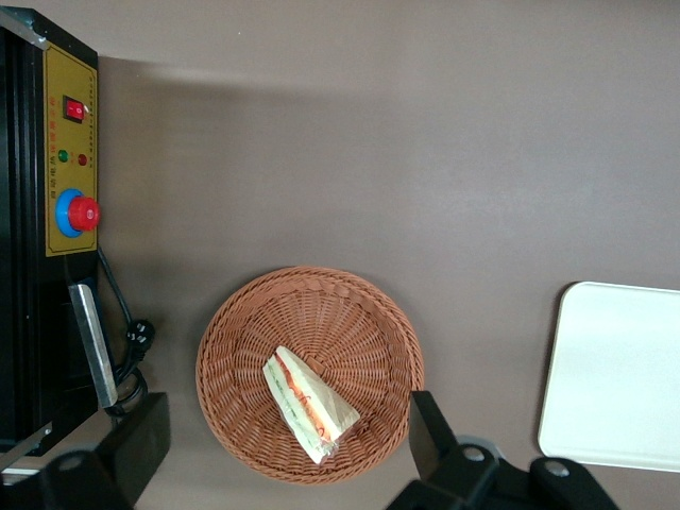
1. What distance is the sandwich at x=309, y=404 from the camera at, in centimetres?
49.1 cm
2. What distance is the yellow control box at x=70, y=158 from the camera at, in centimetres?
48.5 cm
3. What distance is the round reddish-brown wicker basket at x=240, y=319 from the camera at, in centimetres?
54.7 cm
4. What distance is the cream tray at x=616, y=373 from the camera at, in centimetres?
58.4 cm
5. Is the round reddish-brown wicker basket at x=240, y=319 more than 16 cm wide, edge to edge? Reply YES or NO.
YES
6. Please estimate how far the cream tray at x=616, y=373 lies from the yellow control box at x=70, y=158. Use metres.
0.774 m
